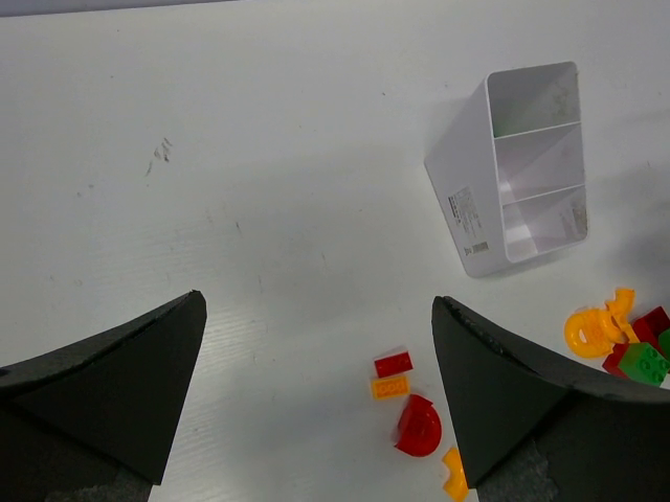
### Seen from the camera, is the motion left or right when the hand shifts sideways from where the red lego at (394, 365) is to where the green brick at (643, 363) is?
Right

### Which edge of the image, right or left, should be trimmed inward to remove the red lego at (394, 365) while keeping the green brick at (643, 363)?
Left

